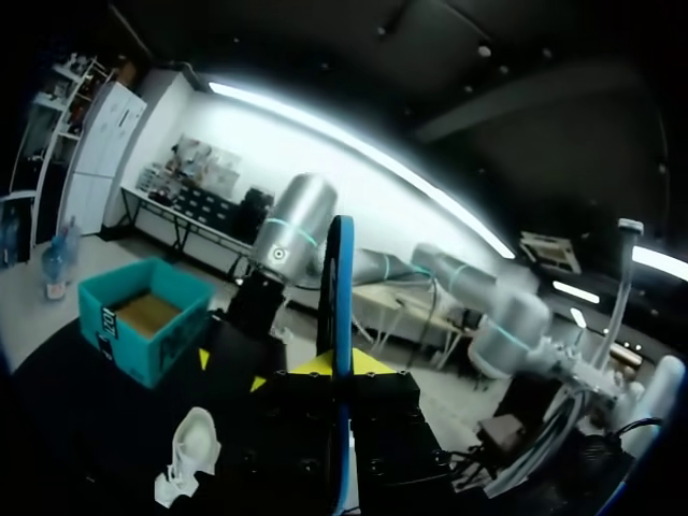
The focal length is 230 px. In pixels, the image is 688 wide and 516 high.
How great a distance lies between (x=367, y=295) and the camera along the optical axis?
115.28 inches

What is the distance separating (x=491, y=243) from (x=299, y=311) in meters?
3.643

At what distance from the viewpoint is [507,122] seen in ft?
5.490

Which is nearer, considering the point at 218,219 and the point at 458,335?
the point at 218,219

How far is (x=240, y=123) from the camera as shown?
257.9 centimetres

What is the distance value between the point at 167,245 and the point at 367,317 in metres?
3.393

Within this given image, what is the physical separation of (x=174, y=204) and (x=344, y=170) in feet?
7.835

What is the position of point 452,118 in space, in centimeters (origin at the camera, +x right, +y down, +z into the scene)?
(113.4, -153.9, 185.4)

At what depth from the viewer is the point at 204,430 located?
29.0cm

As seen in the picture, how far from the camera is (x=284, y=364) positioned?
0.747 meters

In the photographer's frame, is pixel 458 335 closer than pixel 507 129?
No

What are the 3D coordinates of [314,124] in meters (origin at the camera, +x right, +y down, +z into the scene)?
(-0.390, -1.779, 2.485)

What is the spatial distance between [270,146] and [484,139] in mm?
2913

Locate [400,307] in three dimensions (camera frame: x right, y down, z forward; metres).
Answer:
(0.758, 0.605, 3.009)

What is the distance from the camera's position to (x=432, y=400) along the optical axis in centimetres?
230.7

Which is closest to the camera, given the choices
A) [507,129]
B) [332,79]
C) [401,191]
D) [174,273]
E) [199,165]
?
[174,273]

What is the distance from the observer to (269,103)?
2.260 metres

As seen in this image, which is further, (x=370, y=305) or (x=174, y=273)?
(x=370, y=305)

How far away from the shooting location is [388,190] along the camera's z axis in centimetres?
326.2

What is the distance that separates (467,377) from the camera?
11.090ft

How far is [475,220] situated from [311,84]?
320.5 centimetres

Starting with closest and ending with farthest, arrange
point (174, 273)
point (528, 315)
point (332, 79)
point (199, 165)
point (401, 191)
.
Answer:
1. point (528, 315)
2. point (174, 273)
3. point (332, 79)
4. point (199, 165)
5. point (401, 191)

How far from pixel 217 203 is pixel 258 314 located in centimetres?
260.6
